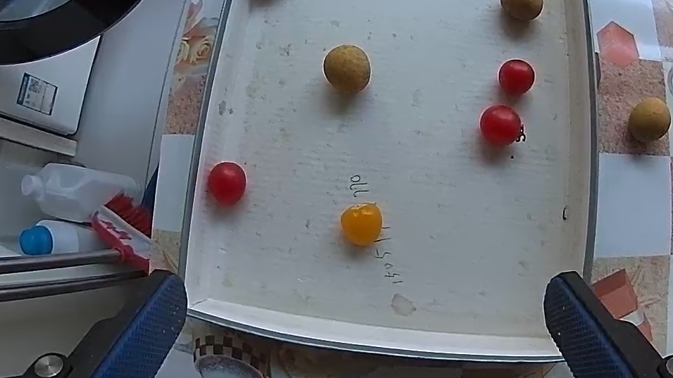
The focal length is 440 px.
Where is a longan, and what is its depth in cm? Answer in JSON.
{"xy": [347, 68], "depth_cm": 22.9}
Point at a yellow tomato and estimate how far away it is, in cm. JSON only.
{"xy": [361, 222], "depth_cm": 22.0}
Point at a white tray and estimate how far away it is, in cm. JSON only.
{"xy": [403, 330], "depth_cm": 22.3}
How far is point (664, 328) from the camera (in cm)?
20.6
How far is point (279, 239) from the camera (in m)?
0.240
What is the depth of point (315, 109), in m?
0.252
